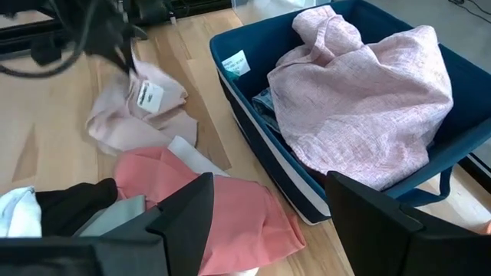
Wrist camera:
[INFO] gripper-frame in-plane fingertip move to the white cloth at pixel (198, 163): Left by 9 centimetres and down by 11 centimetres
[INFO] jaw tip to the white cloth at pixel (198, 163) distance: 27 centimetres
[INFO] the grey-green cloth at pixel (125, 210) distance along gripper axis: 16 centimetres
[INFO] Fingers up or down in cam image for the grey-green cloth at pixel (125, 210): Down
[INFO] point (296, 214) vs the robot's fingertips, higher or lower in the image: Lower
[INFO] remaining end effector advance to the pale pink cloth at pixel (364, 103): 19 centimetres
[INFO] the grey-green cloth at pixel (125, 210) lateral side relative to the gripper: Left
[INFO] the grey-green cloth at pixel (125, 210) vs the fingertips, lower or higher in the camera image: Lower
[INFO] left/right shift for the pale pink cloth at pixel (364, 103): Right by 12 centimetres
